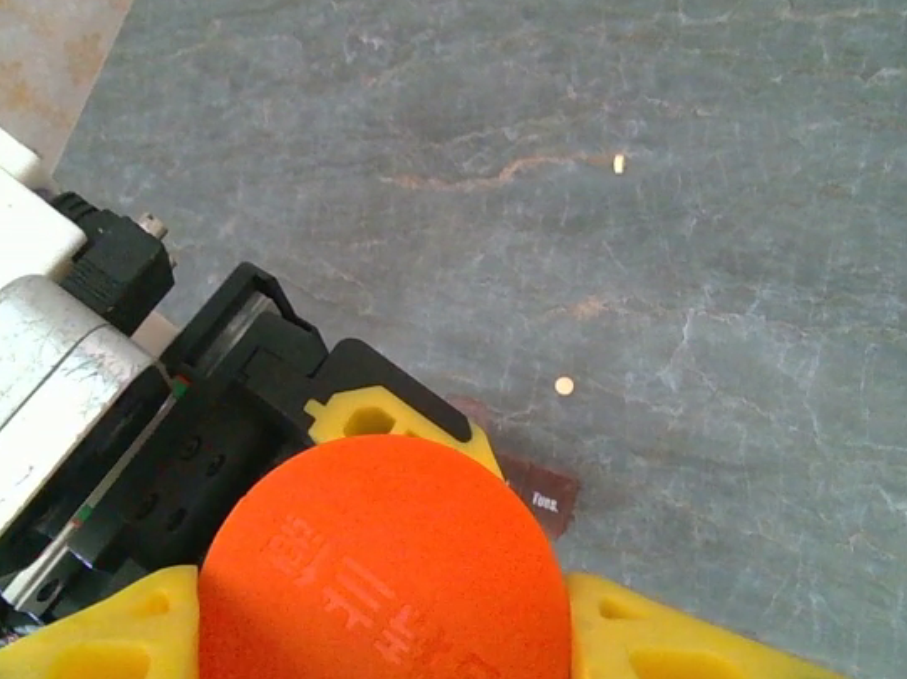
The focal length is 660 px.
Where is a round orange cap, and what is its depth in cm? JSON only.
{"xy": [384, 614], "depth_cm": 7.6}
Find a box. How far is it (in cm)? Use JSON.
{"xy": [535, 492], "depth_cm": 39.5}
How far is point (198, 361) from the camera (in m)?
0.164
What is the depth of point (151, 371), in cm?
10.2
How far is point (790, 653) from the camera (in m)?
0.350
